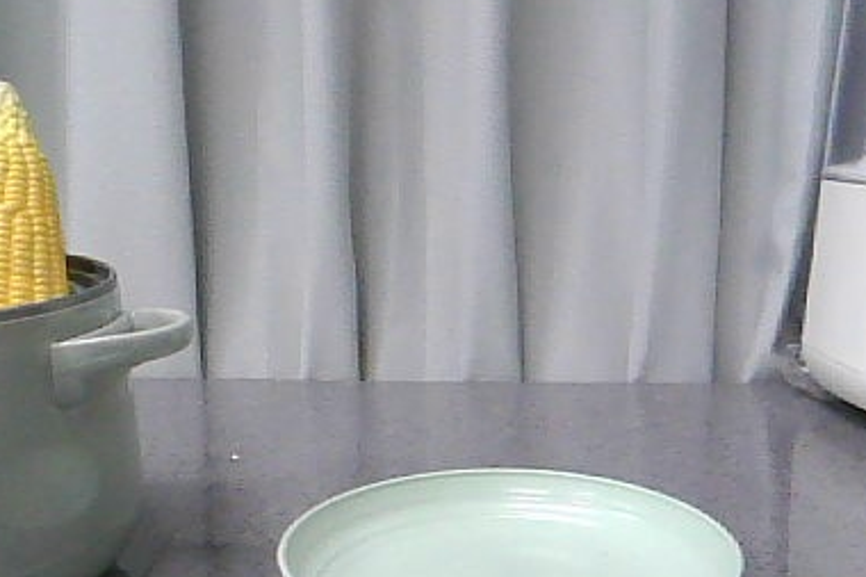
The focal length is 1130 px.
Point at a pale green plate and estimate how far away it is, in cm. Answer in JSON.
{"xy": [632, 562], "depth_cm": 51.2}
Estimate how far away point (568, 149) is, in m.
0.86
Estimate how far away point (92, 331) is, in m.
0.44
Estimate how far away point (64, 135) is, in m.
0.84
